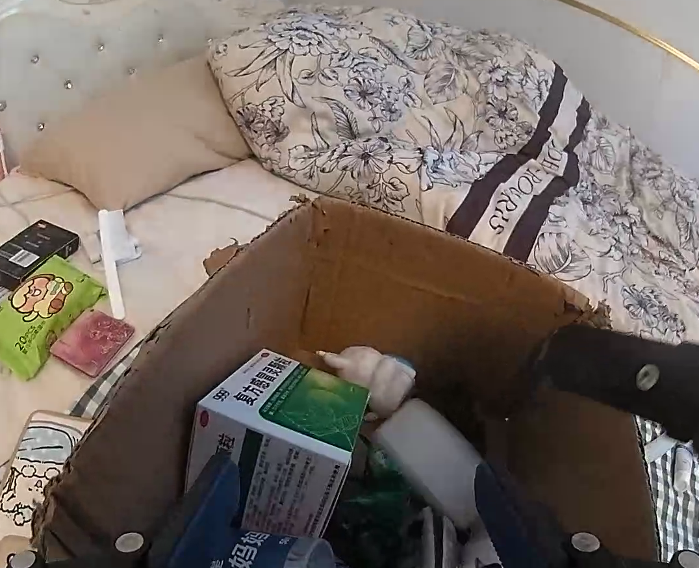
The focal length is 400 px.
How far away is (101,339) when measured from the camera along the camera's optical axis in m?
0.319

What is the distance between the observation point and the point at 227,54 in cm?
66.2

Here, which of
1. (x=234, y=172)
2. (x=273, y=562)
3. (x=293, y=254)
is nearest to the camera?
(x=273, y=562)

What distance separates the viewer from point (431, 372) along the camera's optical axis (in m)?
0.315

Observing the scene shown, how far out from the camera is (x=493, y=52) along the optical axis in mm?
700

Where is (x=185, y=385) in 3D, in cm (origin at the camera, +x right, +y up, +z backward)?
(-7.5, -4.4, -16.6)

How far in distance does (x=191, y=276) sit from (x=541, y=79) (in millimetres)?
747

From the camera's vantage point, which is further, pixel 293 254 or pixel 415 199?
pixel 415 199

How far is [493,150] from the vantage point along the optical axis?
0.683 m

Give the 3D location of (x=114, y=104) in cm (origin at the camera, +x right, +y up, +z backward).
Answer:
(-44.5, 37.0, -62.5)

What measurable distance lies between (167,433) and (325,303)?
0.586ft

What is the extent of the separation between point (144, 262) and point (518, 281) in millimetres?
394

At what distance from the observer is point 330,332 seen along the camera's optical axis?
32.6 cm

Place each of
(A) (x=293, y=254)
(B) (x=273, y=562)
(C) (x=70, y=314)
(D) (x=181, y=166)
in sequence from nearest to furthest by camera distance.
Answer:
(B) (x=273, y=562) → (A) (x=293, y=254) → (C) (x=70, y=314) → (D) (x=181, y=166)

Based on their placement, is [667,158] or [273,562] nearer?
[273,562]

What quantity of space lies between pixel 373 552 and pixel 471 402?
158 mm

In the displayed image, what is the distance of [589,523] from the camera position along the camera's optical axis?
150 mm

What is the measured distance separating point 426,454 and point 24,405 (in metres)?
0.327

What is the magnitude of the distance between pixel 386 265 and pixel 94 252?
366 mm

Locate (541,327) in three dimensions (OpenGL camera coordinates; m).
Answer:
(0.138, -0.027, -0.264)

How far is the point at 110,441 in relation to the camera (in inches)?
4.47

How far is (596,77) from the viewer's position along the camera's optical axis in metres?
0.903

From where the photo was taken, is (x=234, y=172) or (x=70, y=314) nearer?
(x=70, y=314)
